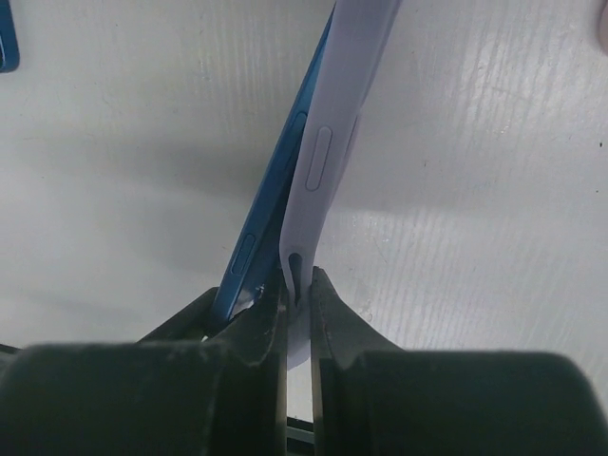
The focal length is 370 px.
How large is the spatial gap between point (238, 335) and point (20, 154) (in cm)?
22.2

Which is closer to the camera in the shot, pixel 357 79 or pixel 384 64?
pixel 357 79

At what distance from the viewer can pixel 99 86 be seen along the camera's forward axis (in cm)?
18.9

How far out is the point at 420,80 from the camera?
150 mm

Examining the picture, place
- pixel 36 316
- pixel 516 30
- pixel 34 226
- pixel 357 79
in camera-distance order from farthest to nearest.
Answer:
pixel 36 316 → pixel 34 226 → pixel 516 30 → pixel 357 79

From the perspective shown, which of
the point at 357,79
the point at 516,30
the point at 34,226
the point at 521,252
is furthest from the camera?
the point at 34,226

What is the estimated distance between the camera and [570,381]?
1.25 inches

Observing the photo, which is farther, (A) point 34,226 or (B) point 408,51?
(A) point 34,226

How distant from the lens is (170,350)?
0.111 ft

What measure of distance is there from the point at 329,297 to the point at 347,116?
0.168 ft

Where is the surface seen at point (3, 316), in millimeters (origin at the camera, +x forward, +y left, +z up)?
(306, 251, -70)

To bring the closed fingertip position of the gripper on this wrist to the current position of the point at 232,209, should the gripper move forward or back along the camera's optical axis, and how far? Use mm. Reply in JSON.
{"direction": "forward", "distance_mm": 51}

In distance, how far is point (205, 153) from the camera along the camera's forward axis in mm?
189

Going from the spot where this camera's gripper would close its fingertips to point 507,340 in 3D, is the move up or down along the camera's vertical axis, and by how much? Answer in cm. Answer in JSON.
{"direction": "down", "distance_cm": 3.9}

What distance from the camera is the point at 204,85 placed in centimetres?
17.4

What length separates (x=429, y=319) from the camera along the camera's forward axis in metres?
0.20

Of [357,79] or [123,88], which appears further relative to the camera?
[123,88]

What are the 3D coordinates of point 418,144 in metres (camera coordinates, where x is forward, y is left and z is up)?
(0.161, -0.049, 0.038)

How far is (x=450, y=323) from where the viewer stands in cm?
19.7

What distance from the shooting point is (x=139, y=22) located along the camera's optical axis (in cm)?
16.9

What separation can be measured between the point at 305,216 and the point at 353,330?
0.04 meters

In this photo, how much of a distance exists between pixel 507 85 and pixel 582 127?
0.111 feet

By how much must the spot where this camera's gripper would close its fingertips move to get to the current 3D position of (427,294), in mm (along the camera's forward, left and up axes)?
(44, -65, -15)

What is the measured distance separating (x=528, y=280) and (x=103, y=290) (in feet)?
0.86

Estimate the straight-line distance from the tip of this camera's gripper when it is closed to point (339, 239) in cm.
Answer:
4.9

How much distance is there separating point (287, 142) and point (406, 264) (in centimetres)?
10.5

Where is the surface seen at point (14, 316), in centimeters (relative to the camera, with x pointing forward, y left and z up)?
(30.1, 23.8, -6.9)
